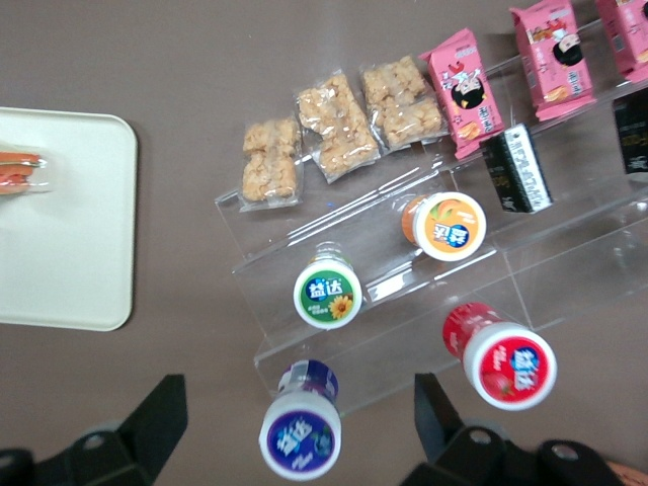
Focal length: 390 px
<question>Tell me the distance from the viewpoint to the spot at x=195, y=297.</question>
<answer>It's roughly 49.0 centimeters from the lens.</answer>
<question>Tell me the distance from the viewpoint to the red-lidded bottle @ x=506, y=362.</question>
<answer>It's roughly 24.9 centimeters from the lens.</answer>
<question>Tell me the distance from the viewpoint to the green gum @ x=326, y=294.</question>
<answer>It's roughly 31.2 centimeters from the lens.</answer>
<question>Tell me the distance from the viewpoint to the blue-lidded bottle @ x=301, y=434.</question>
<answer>It's roughly 25.4 centimeters from the lens.</answer>
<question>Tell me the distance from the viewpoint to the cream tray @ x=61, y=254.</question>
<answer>It's roughly 48.8 centimeters from the lens.</answer>
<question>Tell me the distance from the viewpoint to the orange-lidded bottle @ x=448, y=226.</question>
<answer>It's roughly 30.5 centimeters from the lens.</answer>
